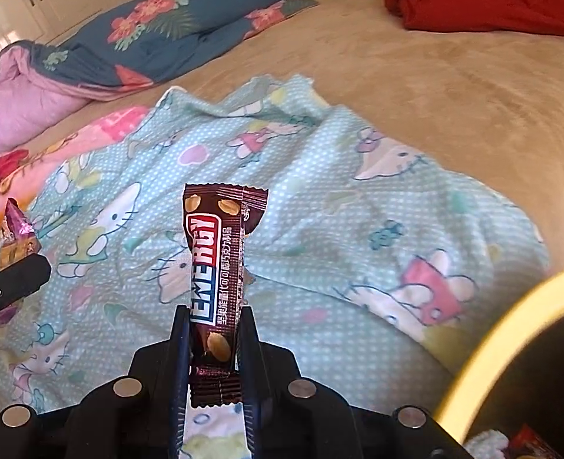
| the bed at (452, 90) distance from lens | 401 mm |
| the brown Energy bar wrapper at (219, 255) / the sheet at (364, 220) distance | 178 mm |
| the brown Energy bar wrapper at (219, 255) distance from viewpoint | 122 mm |
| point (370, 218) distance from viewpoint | 275 mm |
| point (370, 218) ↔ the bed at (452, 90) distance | 258 mm |
